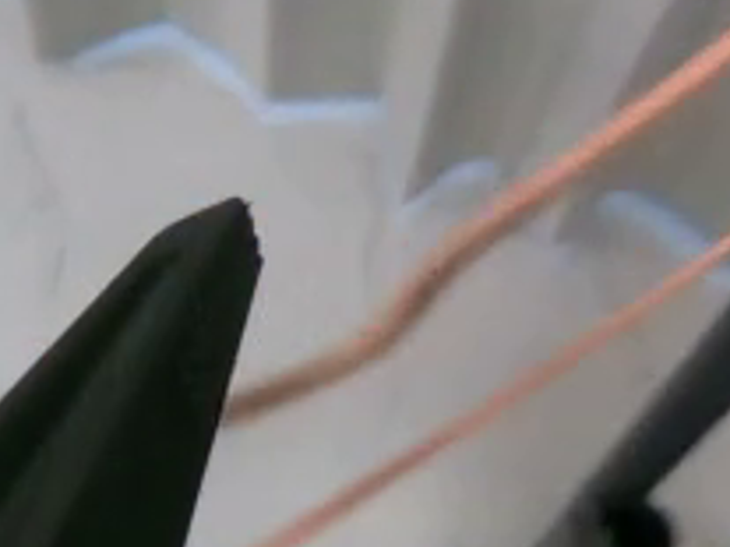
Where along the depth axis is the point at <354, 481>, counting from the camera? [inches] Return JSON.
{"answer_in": 46}

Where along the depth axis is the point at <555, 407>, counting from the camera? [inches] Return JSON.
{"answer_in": 48}

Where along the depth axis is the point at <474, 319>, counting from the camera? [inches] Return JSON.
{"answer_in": 49}

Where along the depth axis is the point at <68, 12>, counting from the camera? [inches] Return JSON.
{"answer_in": 51}

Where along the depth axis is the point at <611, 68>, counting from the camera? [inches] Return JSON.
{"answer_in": 42}

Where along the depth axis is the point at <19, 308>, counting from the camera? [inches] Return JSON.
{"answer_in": 48}

